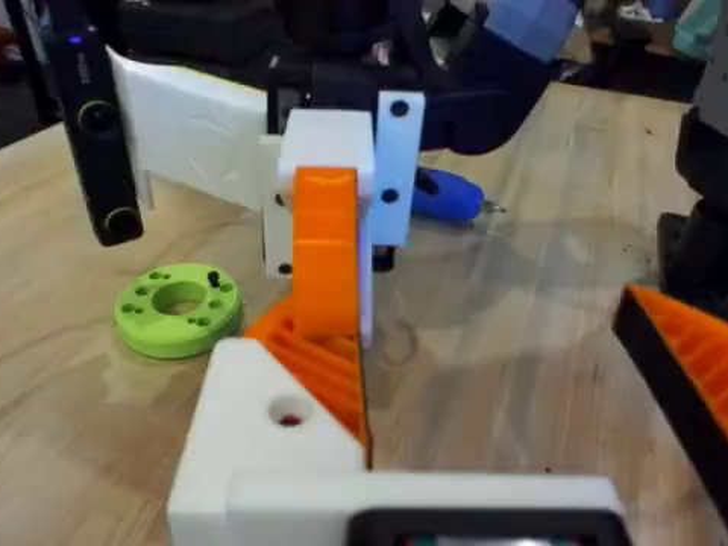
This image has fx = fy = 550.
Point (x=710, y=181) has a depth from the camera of 399 millimetres.
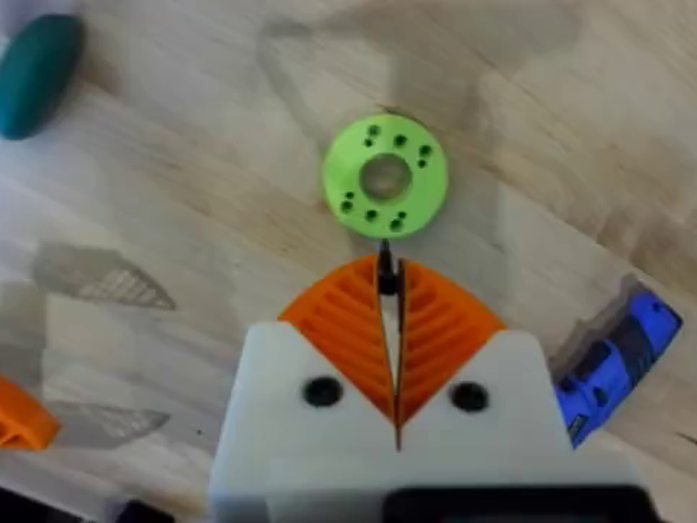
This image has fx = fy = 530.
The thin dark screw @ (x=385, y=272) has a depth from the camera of 185 millimetres.
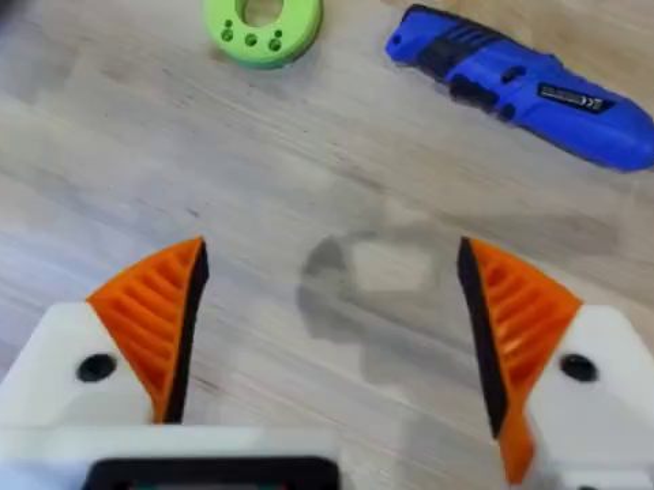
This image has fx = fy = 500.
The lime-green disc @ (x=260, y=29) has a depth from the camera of 375 millimetres.
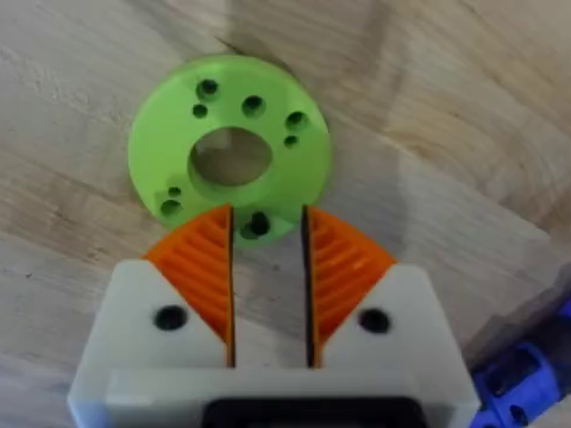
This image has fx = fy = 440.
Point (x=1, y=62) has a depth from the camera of 172 millimetres.
